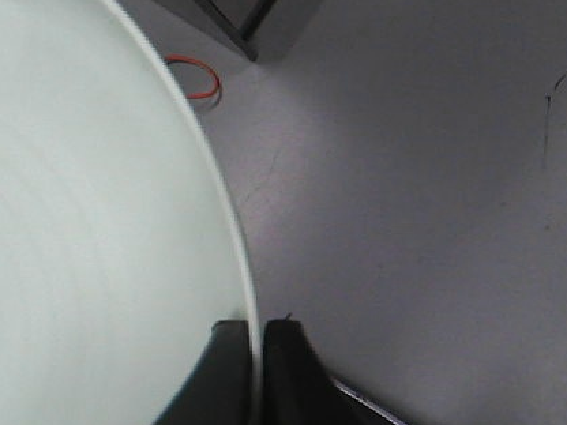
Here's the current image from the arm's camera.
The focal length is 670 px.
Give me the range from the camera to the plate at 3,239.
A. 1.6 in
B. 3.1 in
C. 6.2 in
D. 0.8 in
C. 6.2 in
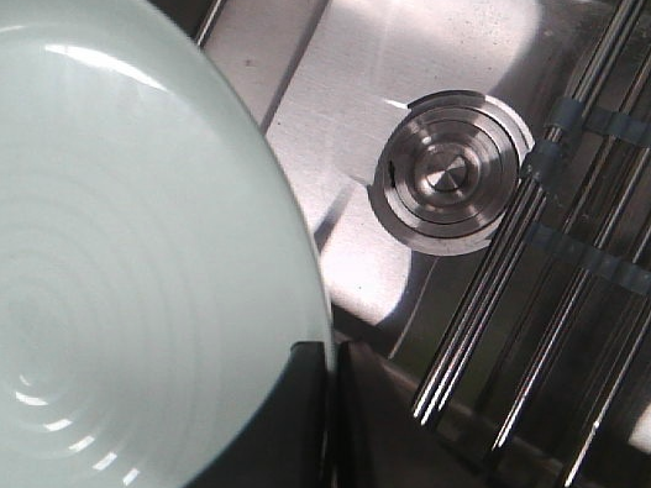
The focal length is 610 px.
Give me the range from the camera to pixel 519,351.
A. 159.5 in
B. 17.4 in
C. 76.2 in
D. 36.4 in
B. 17.4 in
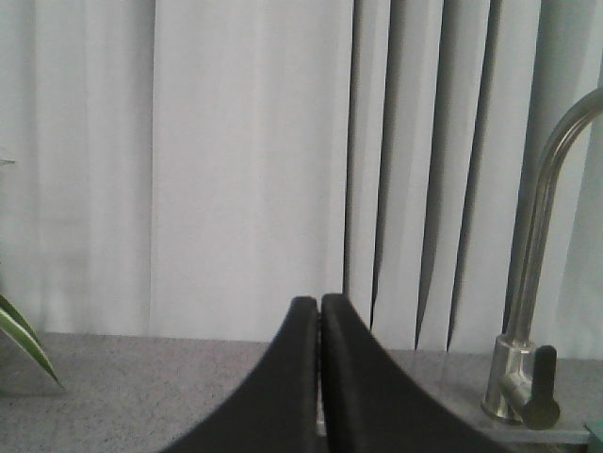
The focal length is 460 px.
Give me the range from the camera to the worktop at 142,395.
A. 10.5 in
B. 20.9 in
B. 20.9 in
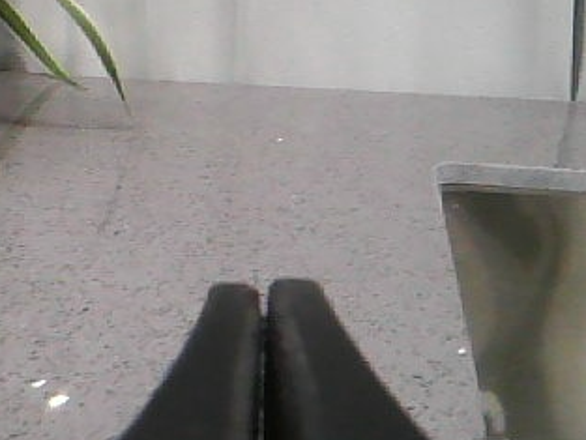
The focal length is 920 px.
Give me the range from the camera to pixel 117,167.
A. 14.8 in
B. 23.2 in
B. 23.2 in
